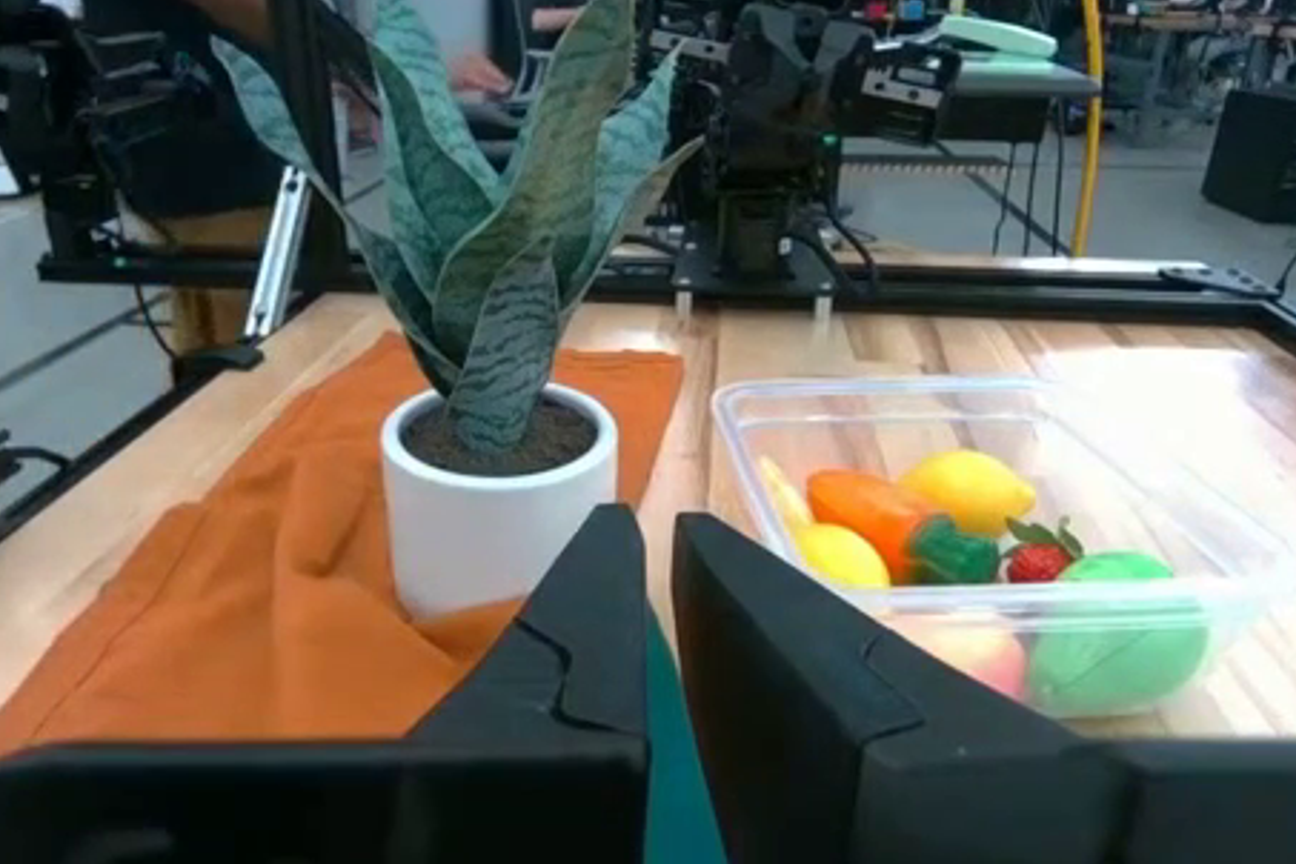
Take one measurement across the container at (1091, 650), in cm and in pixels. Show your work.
Real size ≈ 19.5 cm
Edges: (782, 381), (1220, 652)
Size in the image = √((1220 − 782)² + (652 − 381)²) = 515 px
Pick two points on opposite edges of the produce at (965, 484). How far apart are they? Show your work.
Real size ≈ 4.1 cm
Edges: (930, 459), (1013, 519)
Size in the image = √((1013 − 930)² + (519 − 459)²) = 102 px
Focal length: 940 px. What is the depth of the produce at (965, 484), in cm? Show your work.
Depth = focal length × real size ÷ size in the image = 940 × 4.1 ÷ 102 = 37.8 cm
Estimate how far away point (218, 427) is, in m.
0.56
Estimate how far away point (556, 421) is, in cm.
38.8
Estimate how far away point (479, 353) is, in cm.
32.5
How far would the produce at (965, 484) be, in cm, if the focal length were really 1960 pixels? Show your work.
Depth = focal length × real size ÷ size in the image = 1960 × 4.1 ÷ 102 = 78.8 cm
